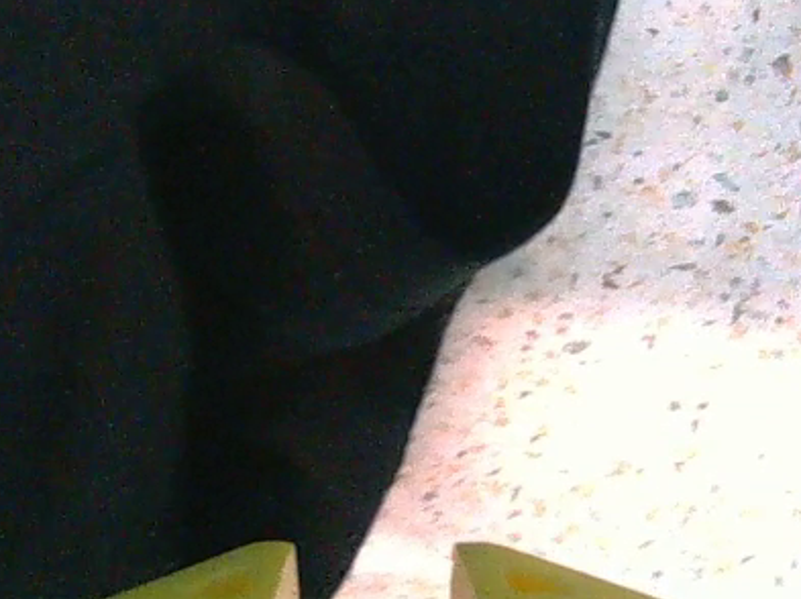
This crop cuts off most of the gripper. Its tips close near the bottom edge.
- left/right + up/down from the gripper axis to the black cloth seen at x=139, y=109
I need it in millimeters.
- Left: 40 mm, then up: 39 mm
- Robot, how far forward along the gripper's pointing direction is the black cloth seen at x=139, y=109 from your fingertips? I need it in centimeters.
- 6.7 cm
